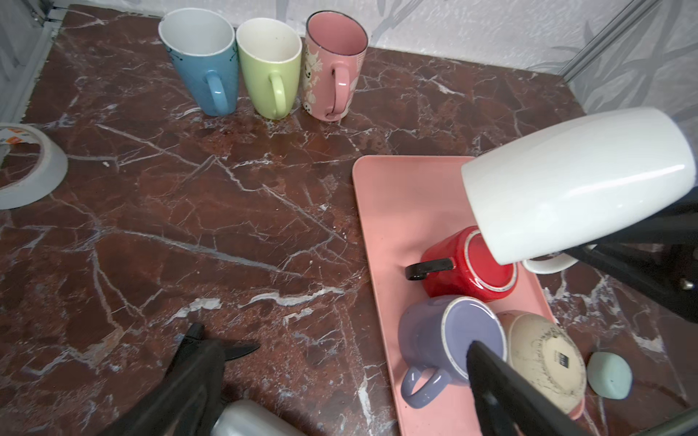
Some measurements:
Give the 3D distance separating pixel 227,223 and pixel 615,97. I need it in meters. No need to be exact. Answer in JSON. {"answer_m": 0.96}
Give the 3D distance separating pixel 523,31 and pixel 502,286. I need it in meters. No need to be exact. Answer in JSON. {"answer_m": 0.66}
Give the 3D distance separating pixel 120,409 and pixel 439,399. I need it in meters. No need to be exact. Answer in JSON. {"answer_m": 0.33}
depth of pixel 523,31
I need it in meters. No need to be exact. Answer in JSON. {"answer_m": 0.61}
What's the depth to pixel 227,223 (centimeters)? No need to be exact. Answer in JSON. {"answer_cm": 32}
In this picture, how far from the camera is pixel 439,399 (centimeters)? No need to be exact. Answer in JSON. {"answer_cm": 29}
